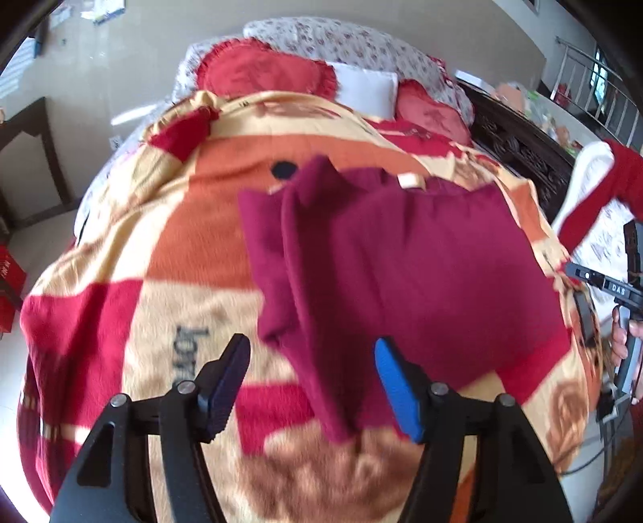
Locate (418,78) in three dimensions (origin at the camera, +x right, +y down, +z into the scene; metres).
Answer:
(0.463, -0.845, 0.733)

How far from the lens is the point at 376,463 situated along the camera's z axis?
0.13 metres

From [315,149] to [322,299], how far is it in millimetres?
223

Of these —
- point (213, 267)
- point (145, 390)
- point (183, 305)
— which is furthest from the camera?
point (213, 267)

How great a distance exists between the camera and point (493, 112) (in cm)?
85.1

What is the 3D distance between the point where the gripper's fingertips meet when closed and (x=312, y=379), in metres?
0.04

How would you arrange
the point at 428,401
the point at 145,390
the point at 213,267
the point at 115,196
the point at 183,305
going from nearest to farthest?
1. the point at 428,401
2. the point at 145,390
3. the point at 183,305
4. the point at 213,267
5. the point at 115,196

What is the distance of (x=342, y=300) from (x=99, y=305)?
20.5 centimetres

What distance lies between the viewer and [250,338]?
0.17m

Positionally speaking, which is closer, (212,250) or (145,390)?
(145,390)

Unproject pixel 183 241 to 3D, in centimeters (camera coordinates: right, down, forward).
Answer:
(-11.4, -3.0, 19.9)

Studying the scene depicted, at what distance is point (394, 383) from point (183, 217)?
0.23 meters

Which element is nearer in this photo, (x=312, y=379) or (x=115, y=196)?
(x=312, y=379)

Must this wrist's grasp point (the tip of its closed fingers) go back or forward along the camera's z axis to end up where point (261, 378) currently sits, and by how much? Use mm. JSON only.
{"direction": "forward", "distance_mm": 30}

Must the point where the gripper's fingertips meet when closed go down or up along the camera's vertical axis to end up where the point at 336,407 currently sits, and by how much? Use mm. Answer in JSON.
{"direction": "down", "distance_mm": 52}

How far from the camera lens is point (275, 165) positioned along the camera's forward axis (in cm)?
27.4

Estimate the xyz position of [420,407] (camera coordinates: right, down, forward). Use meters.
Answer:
(0.035, 0.042, 0.065)

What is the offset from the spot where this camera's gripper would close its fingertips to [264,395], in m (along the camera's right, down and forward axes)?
(-0.032, 0.048, 0.023)

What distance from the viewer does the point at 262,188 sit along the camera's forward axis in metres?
0.26

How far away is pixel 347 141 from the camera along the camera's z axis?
1.069 feet

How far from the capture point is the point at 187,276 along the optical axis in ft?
0.60

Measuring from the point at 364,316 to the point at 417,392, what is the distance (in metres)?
0.11

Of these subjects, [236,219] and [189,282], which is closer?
[189,282]

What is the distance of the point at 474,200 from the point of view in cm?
29.4

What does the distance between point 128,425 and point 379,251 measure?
0.22 metres

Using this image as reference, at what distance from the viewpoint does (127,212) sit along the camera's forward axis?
8.43 inches

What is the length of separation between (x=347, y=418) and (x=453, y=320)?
0.13m
